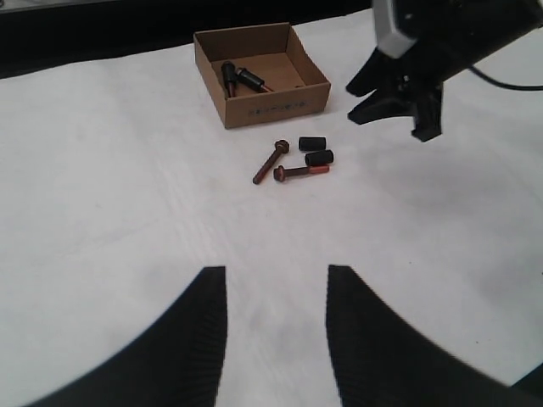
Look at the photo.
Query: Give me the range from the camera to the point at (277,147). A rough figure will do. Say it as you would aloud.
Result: Fifty-two centimetres
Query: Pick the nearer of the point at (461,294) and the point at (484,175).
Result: The point at (461,294)
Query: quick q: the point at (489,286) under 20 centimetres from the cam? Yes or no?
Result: No
